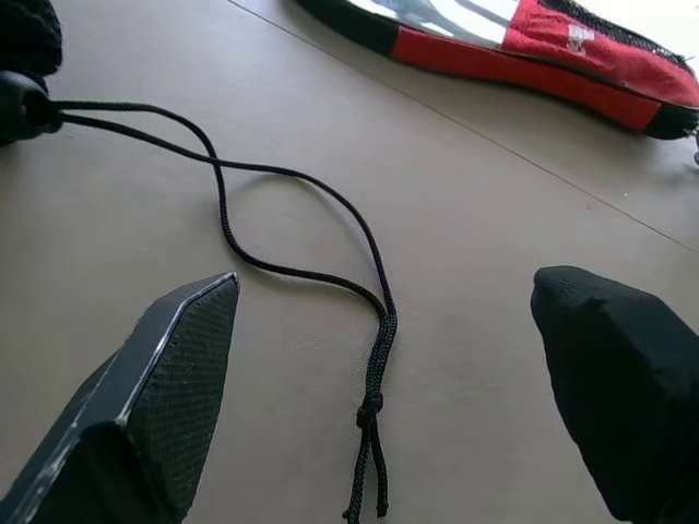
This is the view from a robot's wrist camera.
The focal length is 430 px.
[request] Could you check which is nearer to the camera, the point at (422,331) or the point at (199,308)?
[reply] Going with the point at (199,308).
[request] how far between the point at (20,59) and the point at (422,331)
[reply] They're about 154 mm apart.
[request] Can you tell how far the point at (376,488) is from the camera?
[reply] Somewhere near 107 mm.
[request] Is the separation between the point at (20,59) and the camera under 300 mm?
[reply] yes
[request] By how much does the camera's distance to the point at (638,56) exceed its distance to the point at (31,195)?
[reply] It's 118 mm farther away.
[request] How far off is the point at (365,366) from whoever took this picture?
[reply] Estimated at 128 mm.
